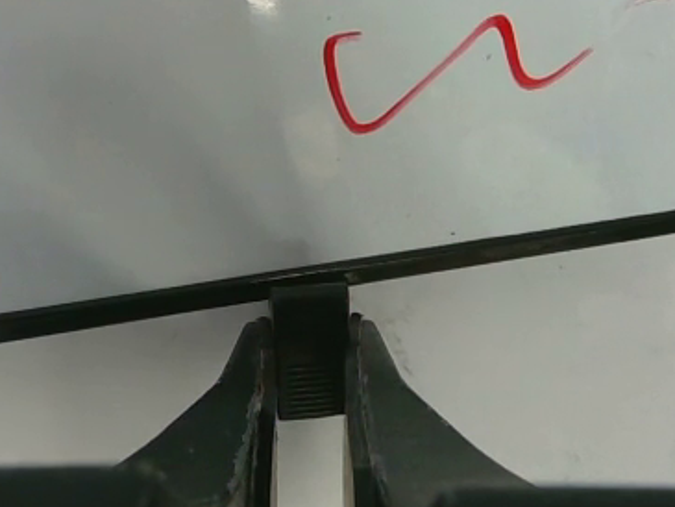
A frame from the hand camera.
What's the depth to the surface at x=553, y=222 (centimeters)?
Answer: 17.6
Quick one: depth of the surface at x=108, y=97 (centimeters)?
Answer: 14.5
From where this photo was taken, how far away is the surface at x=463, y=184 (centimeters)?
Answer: 16.9
